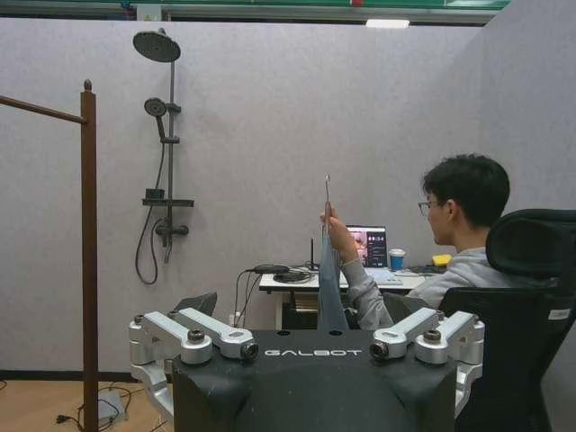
1. At what distance from the camera does point column 543, row 249 appear, in m? A rough figure will do. Leave out the unit.
0.8
2. What's the z-distance of point column 178, row 288 from the camera, in m? A rough figure will do. Leave out the unit.
2.2
3. Point column 122, row 235 is how far from the camera, in m? A rough figure will do. Leave out the unit.
2.2
